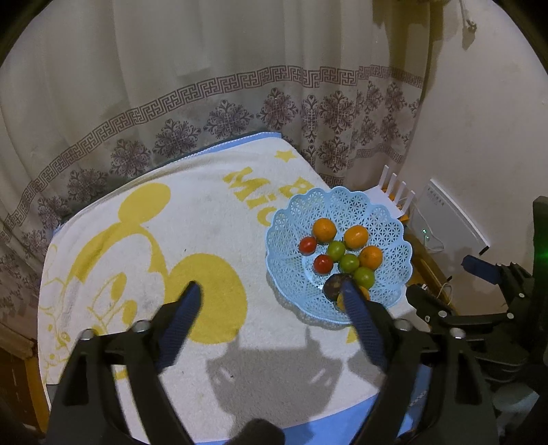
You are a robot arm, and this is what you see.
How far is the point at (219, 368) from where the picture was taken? 9.1 in
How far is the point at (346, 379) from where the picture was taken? 8.1 in
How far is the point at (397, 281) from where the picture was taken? 9.7 in
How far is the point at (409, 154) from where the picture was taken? 31.4 in
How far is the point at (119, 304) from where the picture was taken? 11.2 in
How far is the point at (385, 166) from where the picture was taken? 35.4 in
